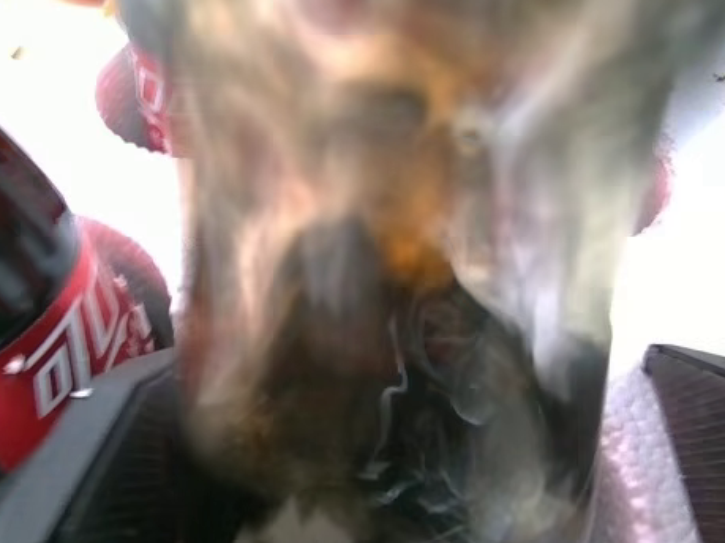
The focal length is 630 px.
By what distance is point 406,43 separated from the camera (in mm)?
59

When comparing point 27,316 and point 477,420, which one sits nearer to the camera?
point 477,420

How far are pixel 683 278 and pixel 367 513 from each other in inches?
3.34

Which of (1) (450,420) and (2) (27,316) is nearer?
(1) (450,420)

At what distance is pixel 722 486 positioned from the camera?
0.249ft

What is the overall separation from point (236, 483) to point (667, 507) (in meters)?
0.062

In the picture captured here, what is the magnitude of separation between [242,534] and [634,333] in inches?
3.00

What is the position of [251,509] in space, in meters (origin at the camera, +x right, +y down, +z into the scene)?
(-0.011, 0.025, 0.064)

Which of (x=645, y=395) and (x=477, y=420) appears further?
(x=645, y=395)

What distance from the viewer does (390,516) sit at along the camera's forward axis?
60 millimetres

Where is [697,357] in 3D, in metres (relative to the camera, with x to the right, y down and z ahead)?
(0.047, 0.012, 0.086)

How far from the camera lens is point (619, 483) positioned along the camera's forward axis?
3.56 inches

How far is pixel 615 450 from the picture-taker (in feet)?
0.308

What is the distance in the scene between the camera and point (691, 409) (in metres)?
0.084

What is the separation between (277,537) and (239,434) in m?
0.011

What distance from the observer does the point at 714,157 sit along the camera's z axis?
140 mm

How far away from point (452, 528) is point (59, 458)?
0.133 feet

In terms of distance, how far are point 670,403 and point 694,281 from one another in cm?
3.5

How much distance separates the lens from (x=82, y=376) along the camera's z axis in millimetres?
93

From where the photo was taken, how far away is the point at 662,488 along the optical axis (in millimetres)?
89

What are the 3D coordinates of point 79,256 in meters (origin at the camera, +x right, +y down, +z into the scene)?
(-0.043, -0.002, 0.096)
